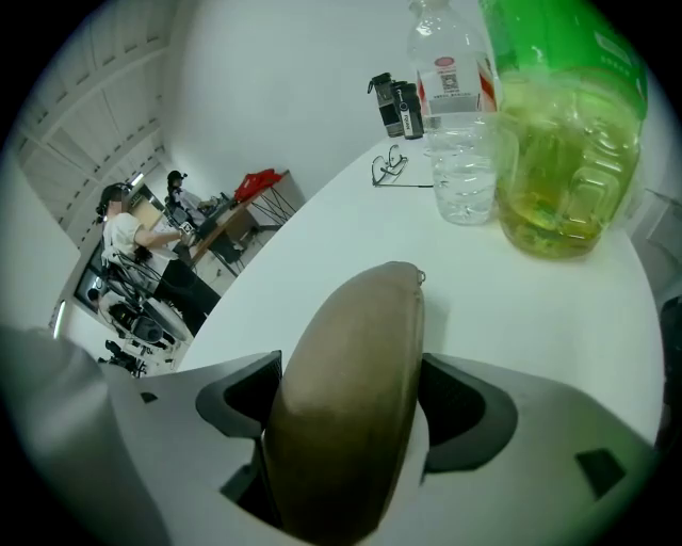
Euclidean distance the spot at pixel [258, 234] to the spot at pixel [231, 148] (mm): 1604
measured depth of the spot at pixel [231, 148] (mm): 1169
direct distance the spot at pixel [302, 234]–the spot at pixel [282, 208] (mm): 1627
